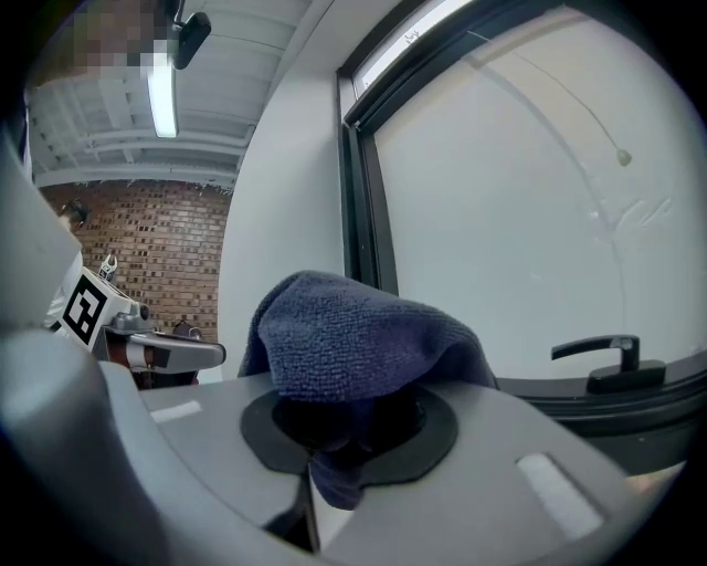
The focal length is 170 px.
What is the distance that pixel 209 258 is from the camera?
1327mm

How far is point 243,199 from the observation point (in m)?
0.311

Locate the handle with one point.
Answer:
(630,353)

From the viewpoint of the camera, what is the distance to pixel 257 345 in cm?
8.7

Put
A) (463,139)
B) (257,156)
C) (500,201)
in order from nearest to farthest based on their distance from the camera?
(500,201) → (463,139) → (257,156)

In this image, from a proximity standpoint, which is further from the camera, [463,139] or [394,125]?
[394,125]

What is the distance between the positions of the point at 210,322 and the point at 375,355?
1.863 meters

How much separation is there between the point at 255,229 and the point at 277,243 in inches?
2.23

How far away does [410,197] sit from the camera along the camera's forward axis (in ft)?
1.223

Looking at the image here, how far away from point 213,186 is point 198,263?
34.38 inches

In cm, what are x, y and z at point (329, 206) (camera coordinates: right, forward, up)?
(-6.4, 43.8, 20.3)

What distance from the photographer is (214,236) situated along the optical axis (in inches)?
53.81

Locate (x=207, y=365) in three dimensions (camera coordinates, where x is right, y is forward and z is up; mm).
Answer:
(-149, 128, -87)

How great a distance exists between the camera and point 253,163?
33.1 cm

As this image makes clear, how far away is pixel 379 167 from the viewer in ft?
1.487

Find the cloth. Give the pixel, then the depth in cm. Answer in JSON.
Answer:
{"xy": [354, 344], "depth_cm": 5.9}

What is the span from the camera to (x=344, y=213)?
1.440 feet

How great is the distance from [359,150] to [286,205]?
0.277 meters

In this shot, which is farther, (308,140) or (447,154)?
(308,140)
